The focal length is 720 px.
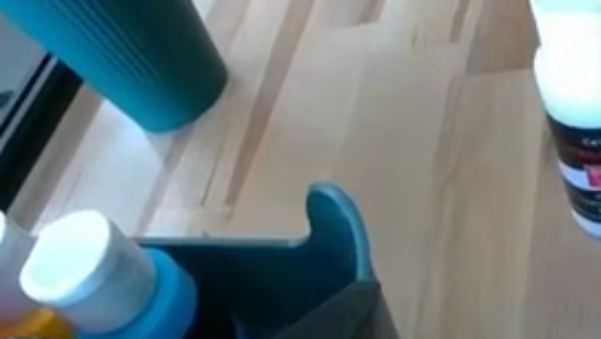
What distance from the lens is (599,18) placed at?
0.560ft

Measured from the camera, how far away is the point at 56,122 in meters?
0.43

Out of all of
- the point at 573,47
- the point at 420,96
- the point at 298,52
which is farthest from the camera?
the point at 298,52

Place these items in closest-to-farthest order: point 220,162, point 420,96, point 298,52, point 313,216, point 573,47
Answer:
point 573,47
point 313,216
point 420,96
point 220,162
point 298,52

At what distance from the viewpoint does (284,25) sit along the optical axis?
0.40 m

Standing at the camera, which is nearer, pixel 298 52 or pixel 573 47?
pixel 573 47

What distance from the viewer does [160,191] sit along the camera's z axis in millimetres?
361

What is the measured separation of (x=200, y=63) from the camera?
37.3cm

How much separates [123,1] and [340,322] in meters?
0.27

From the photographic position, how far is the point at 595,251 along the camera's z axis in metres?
0.24

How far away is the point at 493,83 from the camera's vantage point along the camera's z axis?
309mm

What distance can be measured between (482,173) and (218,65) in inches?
6.54

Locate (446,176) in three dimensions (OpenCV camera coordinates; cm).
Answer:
(6.0, 0.3, 28.9)

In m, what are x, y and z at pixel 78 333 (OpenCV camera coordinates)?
(-0.057, 0.044, 0.201)

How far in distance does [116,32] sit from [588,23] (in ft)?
0.73

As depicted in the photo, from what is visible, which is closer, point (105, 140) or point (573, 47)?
point (573, 47)

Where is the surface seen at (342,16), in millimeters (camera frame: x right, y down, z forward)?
(24, -81, 386)

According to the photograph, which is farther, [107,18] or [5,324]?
[107,18]

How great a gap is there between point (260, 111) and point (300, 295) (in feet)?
0.45

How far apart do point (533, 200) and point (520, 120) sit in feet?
0.14

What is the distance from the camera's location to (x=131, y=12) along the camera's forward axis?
0.33 m

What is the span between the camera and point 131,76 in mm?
355

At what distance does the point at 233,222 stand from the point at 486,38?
14.2 cm
